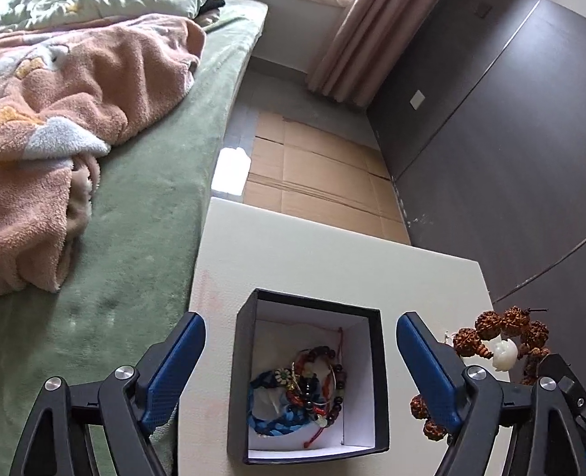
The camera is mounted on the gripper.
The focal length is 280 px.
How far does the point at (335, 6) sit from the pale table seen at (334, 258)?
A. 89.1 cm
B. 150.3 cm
B
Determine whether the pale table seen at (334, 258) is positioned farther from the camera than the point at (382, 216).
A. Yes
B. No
B
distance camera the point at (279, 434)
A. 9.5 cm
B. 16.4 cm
B
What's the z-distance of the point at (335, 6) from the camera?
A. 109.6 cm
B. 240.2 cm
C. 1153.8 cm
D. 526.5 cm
A
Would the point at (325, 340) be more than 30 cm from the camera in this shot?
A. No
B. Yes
A
